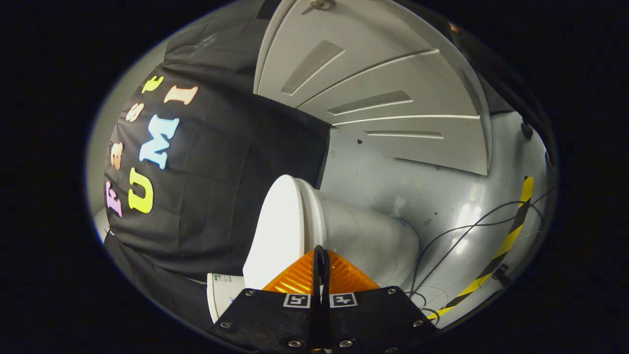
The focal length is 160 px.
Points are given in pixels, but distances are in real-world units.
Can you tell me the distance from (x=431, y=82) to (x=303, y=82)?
203 millimetres

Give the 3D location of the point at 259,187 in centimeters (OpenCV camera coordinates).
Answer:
(-41.0, 3.1, 101.7)

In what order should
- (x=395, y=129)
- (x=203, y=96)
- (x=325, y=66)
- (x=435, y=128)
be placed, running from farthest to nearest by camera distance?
(x=203, y=96) → (x=395, y=129) → (x=435, y=128) → (x=325, y=66)

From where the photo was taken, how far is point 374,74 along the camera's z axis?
14.7 cm

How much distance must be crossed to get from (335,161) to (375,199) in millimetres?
443

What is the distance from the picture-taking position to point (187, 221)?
2.507 ft

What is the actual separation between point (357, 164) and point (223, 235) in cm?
101.0

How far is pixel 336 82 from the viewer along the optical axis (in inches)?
7.81

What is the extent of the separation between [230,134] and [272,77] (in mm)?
828

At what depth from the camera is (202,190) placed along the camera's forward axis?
818 millimetres

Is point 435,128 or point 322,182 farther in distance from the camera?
point 322,182

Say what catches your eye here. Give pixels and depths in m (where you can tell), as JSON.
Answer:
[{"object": "metal knob", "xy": [320, 4]}, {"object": "yellow-and-black hazard tape strip", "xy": [511, 236]}, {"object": "pale panelled door", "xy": [373, 83], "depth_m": 0.171}, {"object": "grey floor", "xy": [373, 172], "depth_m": 0.790}, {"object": "black cloth wall", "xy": [221, 162], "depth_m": 0.869}, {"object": "toilet", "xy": [363, 236]}]

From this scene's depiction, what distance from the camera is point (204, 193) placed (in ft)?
2.708

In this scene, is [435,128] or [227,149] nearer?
[435,128]

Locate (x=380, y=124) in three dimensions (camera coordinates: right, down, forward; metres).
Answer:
(0.133, -0.151, 0.318)

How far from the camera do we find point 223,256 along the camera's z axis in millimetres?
887

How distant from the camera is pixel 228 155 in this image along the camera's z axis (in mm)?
887

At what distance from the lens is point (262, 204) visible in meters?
1.036
